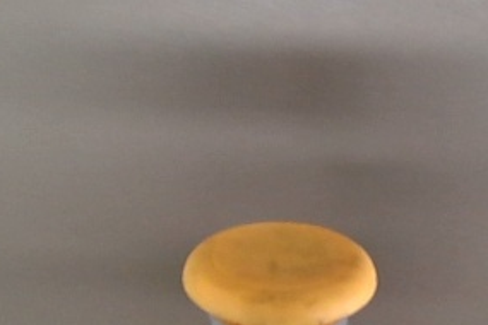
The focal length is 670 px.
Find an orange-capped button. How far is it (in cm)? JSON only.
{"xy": [276, 281], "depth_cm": 14.3}
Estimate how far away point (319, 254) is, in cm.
15.4
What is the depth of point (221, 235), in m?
0.160
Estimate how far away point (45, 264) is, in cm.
31.9
